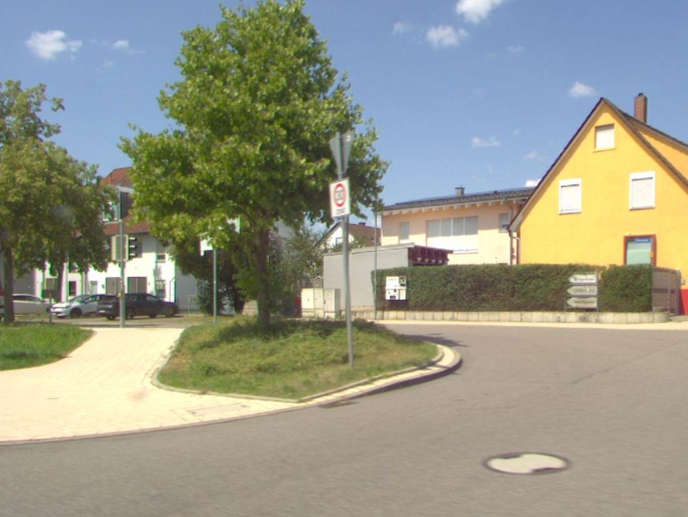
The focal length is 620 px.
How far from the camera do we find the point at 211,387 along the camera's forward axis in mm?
10509

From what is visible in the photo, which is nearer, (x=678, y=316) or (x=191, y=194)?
(x=191, y=194)

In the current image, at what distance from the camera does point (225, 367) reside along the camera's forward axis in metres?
12.0

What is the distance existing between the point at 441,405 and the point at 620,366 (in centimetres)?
492

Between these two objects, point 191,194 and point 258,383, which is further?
point 191,194

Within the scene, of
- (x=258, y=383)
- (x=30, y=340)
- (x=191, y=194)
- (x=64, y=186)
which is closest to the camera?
(x=258, y=383)

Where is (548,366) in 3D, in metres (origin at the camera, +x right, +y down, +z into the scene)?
(4.00, 2.02, 11.61)

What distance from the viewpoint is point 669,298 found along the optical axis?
23.9m

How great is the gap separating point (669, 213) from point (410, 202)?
61.1 ft

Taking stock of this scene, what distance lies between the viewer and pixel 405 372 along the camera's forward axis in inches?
420

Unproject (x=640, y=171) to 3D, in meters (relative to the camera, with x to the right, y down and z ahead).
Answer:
(13.23, -3.83, 26.34)

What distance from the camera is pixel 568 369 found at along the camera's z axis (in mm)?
11190

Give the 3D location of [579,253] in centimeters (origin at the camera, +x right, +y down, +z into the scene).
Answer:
(1116, -29, 2822)

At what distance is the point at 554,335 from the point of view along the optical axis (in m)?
18.3

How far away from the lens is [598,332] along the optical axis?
1925 cm

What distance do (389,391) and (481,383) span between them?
1.60m

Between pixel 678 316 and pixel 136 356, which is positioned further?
pixel 678 316

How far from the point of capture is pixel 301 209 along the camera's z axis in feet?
54.9

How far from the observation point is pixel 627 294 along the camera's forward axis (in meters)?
22.0

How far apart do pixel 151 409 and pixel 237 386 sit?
4.60 feet

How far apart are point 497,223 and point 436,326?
507 inches

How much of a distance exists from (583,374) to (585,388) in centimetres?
168

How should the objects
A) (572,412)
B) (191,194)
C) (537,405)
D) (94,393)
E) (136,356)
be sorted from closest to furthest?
(572,412) → (537,405) → (94,393) → (191,194) → (136,356)
